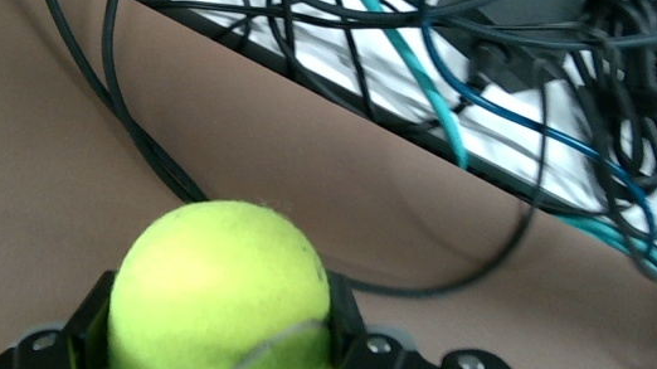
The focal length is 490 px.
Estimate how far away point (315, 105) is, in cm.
25.8
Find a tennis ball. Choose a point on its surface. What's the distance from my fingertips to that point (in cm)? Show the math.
Where the fingertips would meet: pixel (227, 296), depth ≈ 16.4 cm
Tennis ball: pixel (219, 311), depth ≈ 12.2 cm
Forward = object depth - fingertip depth = 12.2 - 16.4 = -4.2 cm
Right of the fingertips ≈ 0.1 cm
Down from the fingertips ≈ -1.1 cm
Total distance = sqrt(forward^2 + right^2 + down^2) = sqrt((-4.2)^2 + 0.1^2 + (-1.1)^2) = 4.3 cm
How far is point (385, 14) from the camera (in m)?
0.236
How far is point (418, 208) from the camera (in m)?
0.268
